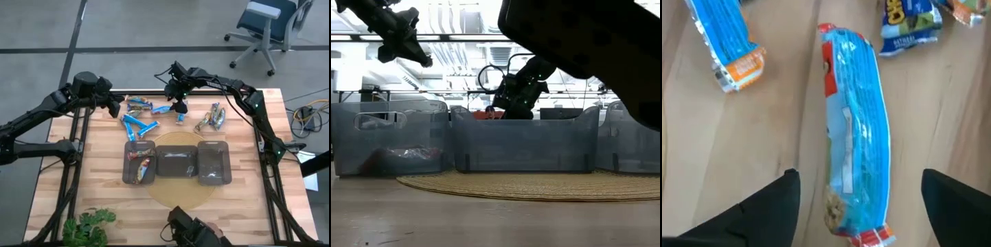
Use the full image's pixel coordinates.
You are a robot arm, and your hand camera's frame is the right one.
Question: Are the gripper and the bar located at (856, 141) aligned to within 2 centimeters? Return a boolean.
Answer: true

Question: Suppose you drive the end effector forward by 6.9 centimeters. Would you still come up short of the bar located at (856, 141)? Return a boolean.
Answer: false

